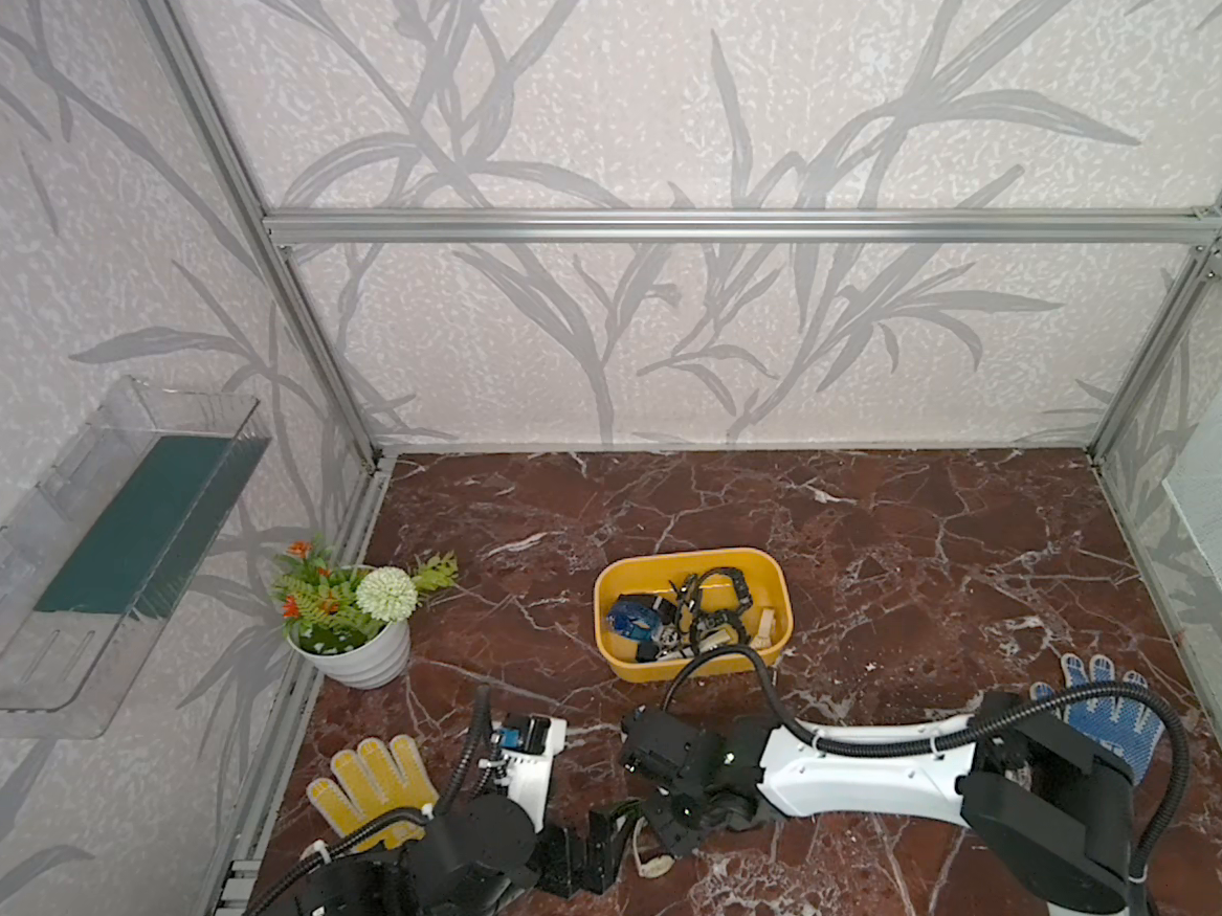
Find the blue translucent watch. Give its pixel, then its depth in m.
(638, 617), 0.974 m
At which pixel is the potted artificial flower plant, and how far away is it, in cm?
(353, 628), 90.1 cm
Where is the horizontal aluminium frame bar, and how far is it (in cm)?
(284, 226), 94.7 cm
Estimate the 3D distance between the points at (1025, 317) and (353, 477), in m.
1.062
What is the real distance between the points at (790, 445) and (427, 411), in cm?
58.0
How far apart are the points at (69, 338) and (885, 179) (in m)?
0.868
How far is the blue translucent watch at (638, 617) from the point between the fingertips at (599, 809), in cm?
28.8
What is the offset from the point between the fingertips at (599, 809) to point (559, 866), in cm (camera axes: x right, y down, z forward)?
-1.8, 0.6, -10.4
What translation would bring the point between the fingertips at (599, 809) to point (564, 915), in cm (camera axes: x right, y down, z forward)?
-4.6, 13.9, 7.6
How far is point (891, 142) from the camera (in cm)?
90.7
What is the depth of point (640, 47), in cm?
83.1
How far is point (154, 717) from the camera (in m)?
0.809
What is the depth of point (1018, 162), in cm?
93.0
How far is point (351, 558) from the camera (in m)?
1.132
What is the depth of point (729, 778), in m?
0.622
